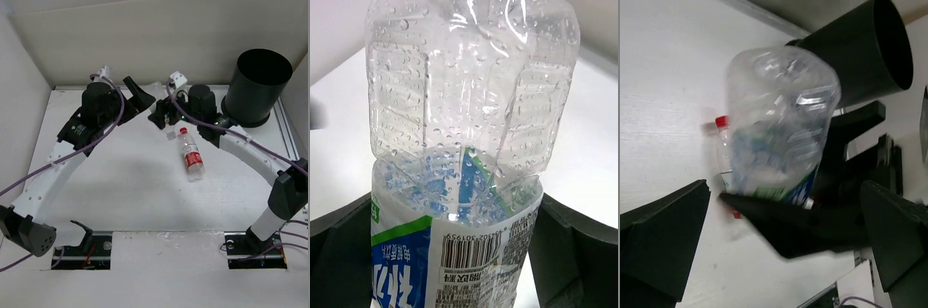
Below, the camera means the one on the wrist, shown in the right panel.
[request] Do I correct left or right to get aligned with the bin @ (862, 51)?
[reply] right
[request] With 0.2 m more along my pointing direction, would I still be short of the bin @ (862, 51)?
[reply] Yes
